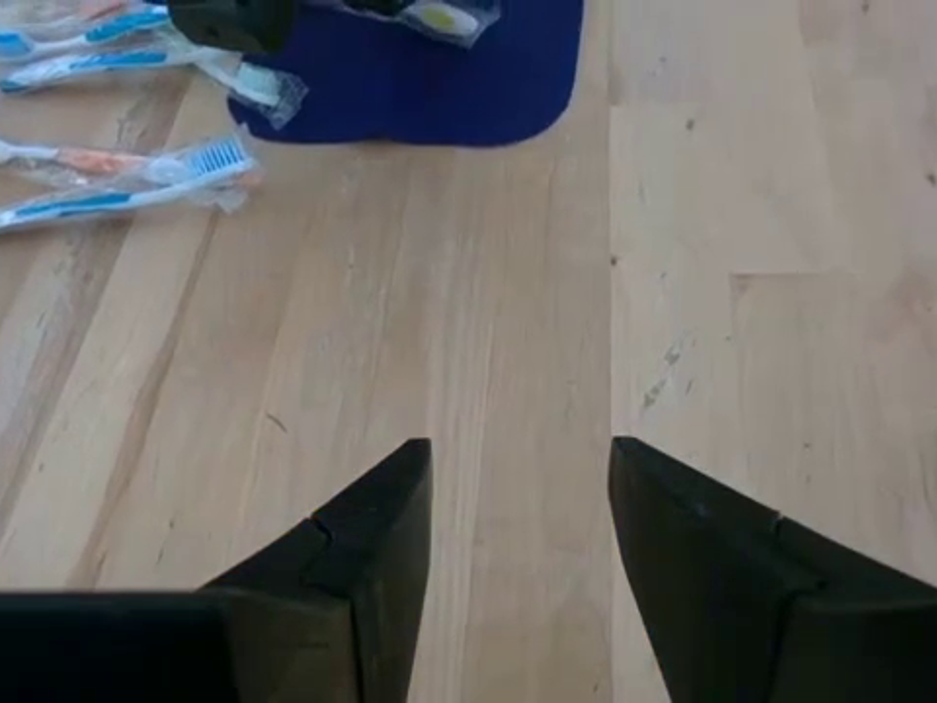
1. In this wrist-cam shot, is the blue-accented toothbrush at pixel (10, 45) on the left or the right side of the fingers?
left
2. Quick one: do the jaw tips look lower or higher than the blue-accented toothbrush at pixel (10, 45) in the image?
lower
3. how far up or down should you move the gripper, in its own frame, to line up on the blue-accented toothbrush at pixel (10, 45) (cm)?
up: 9.8
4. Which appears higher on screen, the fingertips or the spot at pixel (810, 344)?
the spot at pixel (810, 344)
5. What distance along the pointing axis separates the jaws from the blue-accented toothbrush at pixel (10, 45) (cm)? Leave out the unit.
32.3
